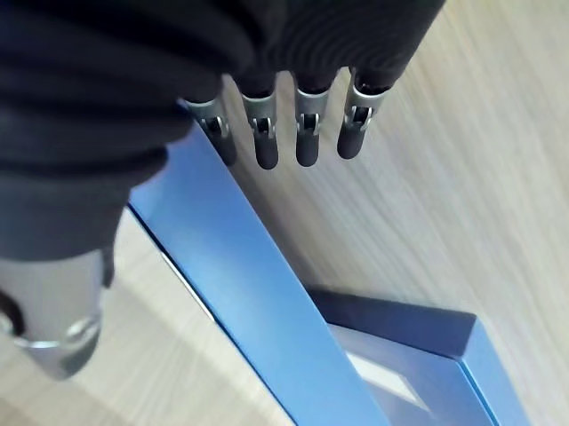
Q: What's the depth of the spot at pixel (47, 312) in this frame?
A: 3.8 inches
Q: Is the spot at pixel (195, 198) in excess of 5 inches from the lens?
A: yes
Q: what depth is the spot at pixel (396, 35) at
A: 2.4 inches
Q: From where this photo was taken, how far away is the spot at pixel (52, 292)?
A: 3.6 inches
Q: Give me the range from the camera to the spot at pixel (309, 405).
A: 8.4 inches
Q: In this photo, does the spot at pixel (380, 43) lie less than 5 inches from the point the shot was taken from?
A: yes
Q: Camera distance of the spot at pixel (191, 224)?
A: 6.2 inches
